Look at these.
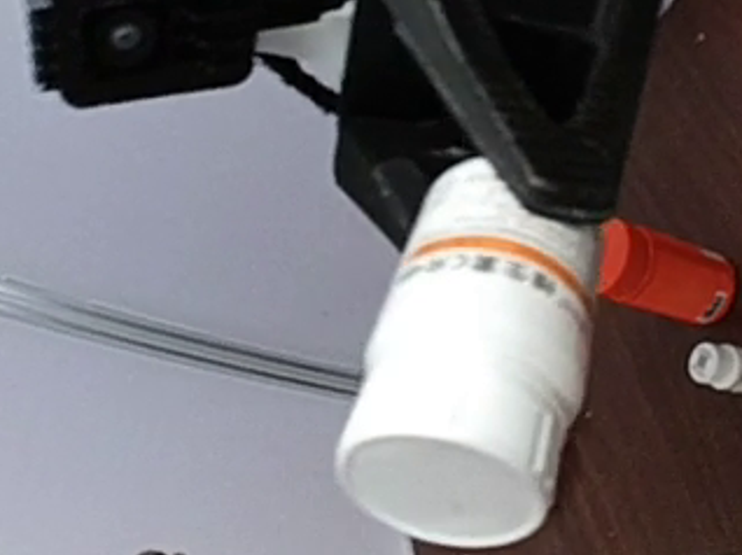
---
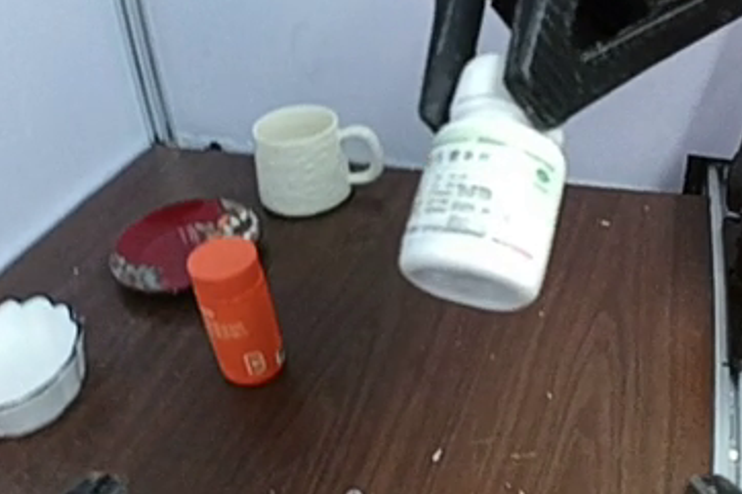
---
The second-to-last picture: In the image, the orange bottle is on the right.
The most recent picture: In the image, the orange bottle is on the left.
